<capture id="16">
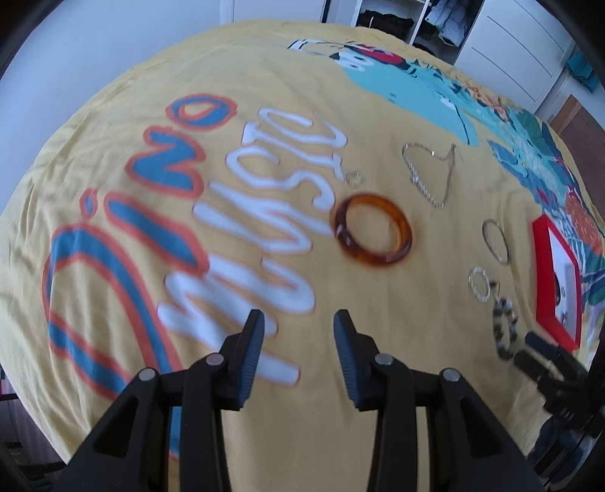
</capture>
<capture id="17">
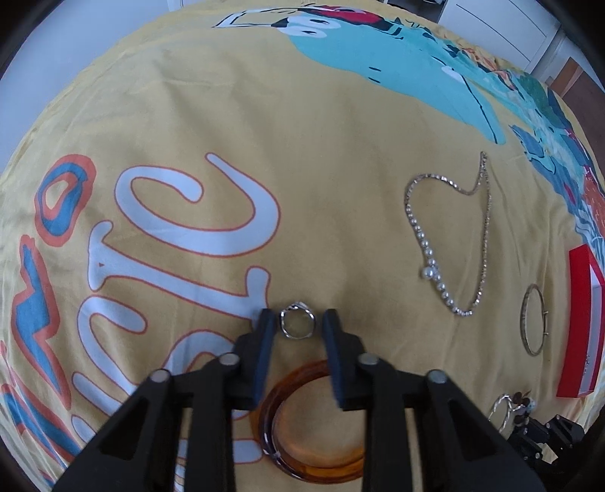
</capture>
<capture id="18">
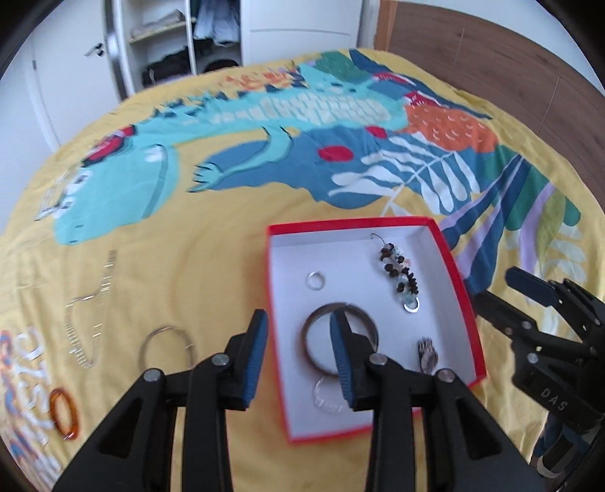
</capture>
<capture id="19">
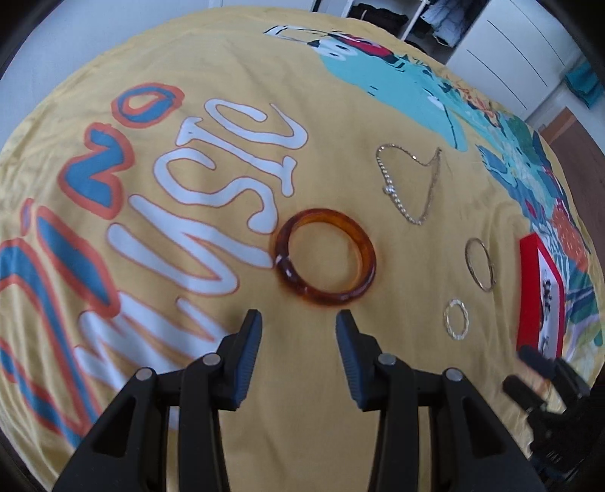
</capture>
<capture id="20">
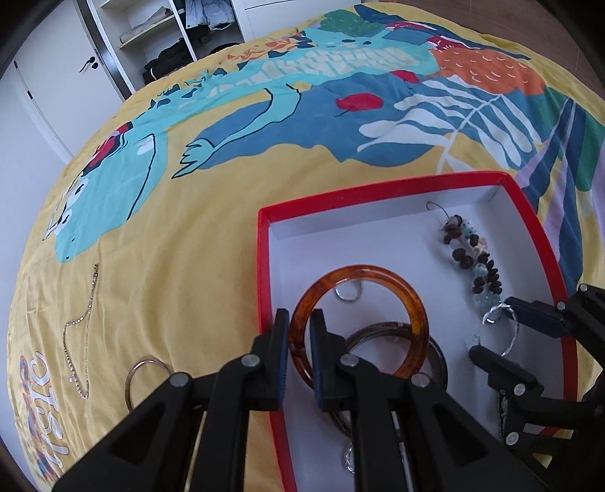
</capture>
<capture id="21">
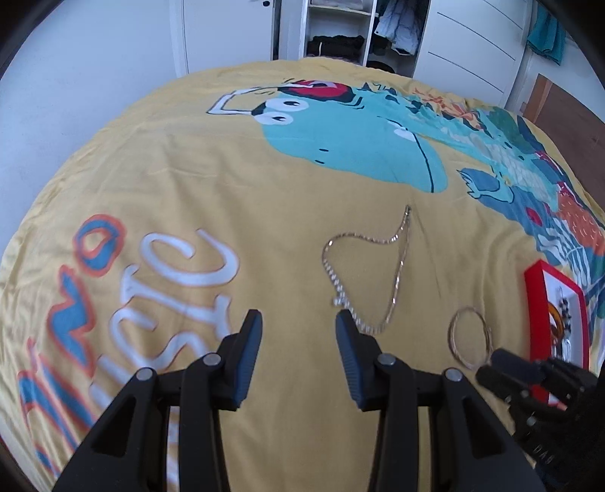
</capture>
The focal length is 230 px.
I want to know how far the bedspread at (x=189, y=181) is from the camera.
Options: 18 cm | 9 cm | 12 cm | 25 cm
25 cm
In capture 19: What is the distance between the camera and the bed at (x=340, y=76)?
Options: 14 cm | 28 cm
28 cm
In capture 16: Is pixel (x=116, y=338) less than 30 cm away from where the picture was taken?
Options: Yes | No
Yes
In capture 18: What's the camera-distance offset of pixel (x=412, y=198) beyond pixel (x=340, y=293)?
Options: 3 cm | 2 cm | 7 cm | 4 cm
7 cm
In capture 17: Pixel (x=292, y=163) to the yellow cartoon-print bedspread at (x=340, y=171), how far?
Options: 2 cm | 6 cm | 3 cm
3 cm
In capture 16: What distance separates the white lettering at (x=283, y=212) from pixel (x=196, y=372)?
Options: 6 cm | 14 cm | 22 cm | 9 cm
14 cm
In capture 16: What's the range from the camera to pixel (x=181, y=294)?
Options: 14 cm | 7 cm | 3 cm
14 cm
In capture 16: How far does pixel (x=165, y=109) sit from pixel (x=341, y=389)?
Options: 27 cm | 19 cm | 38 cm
38 cm
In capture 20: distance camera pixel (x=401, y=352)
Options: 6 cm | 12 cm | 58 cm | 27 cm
12 cm
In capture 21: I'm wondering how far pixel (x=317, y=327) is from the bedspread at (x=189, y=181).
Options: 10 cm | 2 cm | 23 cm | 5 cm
23 cm
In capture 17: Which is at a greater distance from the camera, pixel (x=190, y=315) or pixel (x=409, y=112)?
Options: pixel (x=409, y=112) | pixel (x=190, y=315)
pixel (x=409, y=112)
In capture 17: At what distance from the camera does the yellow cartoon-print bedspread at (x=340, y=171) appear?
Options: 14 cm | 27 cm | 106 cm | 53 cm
14 cm
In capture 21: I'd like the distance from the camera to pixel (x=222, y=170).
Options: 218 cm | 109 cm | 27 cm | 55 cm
27 cm
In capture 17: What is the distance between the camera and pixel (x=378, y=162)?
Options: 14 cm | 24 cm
14 cm
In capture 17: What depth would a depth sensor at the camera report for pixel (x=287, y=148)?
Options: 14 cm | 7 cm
14 cm
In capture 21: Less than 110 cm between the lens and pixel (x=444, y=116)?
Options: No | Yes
Yes
